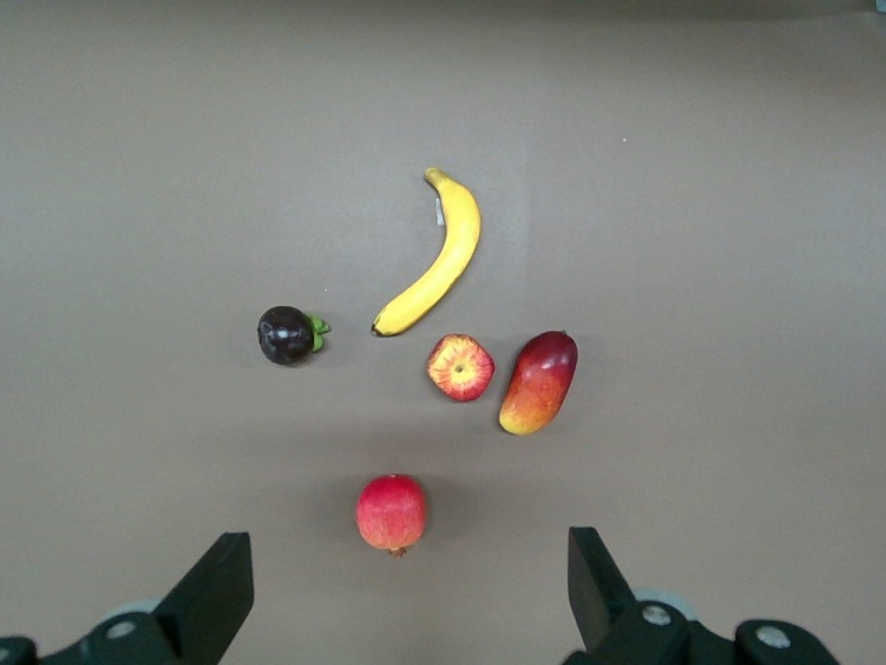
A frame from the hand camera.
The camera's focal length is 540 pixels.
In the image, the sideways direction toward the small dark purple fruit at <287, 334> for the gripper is left.
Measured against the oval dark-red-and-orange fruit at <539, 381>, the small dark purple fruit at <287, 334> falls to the left in the image.
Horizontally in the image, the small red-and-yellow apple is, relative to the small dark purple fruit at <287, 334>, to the right.
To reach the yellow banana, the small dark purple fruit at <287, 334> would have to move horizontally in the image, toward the right.
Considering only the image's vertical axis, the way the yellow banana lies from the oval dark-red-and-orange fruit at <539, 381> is up.
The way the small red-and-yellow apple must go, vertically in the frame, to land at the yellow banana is up.
